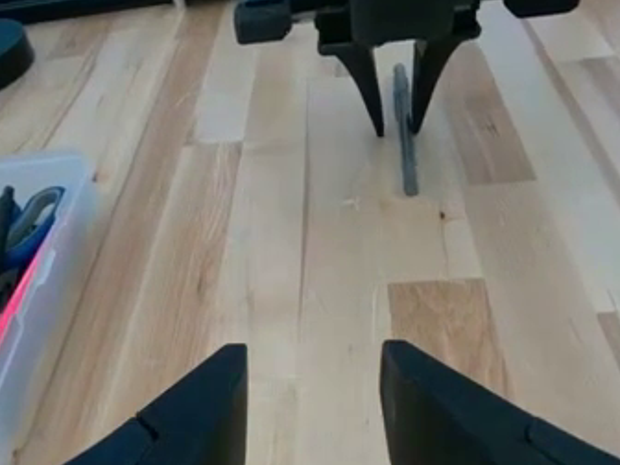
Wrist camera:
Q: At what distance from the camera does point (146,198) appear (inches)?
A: 15 in
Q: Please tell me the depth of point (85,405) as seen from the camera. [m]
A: 0.26 m
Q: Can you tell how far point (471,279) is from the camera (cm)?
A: 30 cm
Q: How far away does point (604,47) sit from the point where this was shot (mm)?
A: 467 mm
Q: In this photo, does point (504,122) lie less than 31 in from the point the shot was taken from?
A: Yes
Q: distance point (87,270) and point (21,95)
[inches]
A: 11 in
